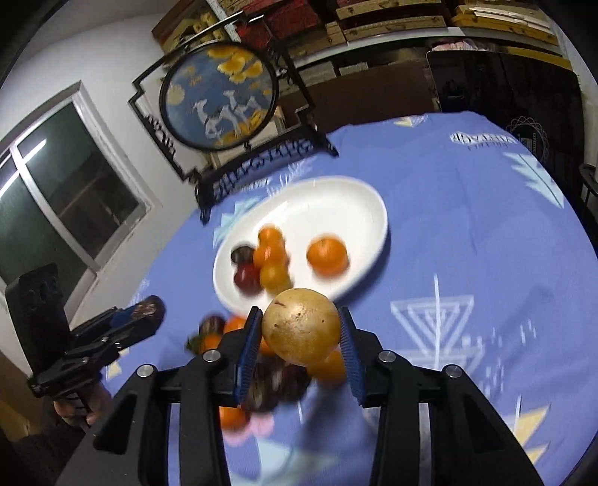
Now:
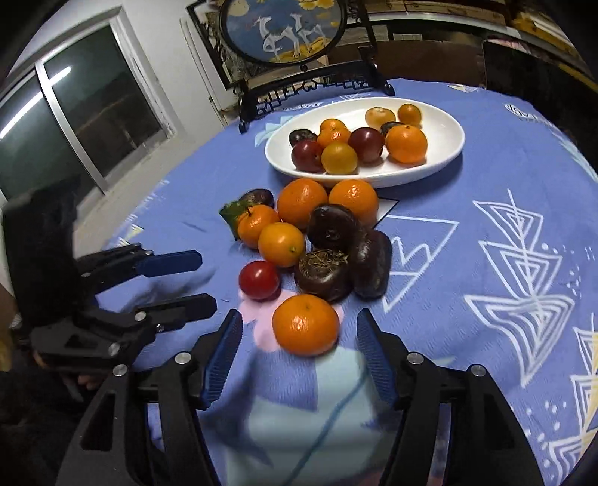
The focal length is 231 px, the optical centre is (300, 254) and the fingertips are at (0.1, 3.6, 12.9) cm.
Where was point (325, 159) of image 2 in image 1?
[262, 281]
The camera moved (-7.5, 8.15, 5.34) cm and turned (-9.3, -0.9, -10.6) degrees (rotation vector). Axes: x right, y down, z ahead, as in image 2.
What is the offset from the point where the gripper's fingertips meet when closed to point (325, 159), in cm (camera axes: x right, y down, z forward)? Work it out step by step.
In image 1: (262, 281)
Lens distortion: too large to triangulate
Depth ~ 21.6 cm
Right of the camera ~ 2.5 cm
Down from the camera ~ -9.5 cm
Offset = (right, down, depth) - fingertips = (2.5, -9.5, 21.6) - (0.1, 3.6, 12.9) = (2.4, -13.1, 8.7) cm
Between the fingers? no
